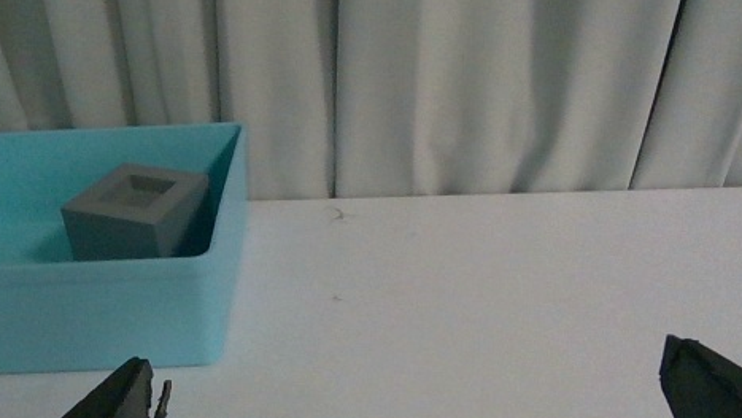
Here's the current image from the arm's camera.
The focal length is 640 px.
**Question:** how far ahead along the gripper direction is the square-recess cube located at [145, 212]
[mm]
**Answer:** 361 mm

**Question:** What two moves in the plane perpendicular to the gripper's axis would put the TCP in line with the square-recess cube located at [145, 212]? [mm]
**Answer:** Left by 157 mm, down by 175 mm

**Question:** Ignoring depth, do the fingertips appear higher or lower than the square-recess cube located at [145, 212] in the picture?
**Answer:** Lower

